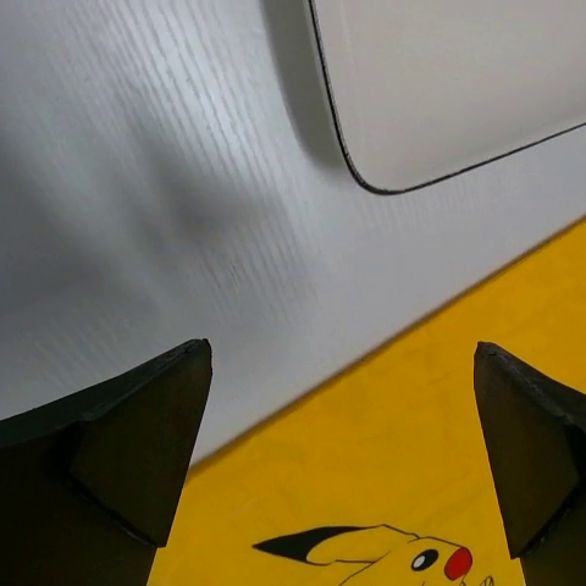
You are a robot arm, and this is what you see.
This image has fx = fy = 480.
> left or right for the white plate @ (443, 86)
Right
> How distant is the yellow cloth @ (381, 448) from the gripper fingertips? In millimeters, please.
160 millimeters
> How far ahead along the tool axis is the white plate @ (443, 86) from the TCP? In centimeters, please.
11.3 centimeters
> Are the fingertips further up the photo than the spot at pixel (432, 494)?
Yes
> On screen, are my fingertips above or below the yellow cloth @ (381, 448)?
Above
